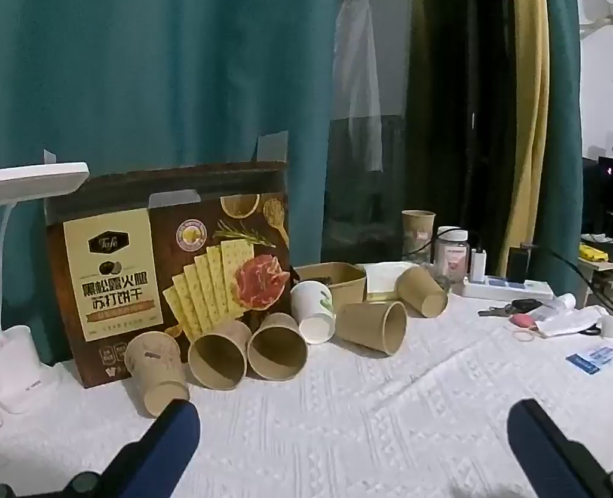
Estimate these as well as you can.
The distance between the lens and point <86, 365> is 15.7 inches.
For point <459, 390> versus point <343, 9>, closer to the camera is point <459, 390>.
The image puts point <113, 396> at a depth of 15.4 inches.
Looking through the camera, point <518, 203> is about 39.1 inches away.
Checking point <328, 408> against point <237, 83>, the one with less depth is point <328, 408>.
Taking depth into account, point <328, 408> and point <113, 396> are 10.7 inches apart.
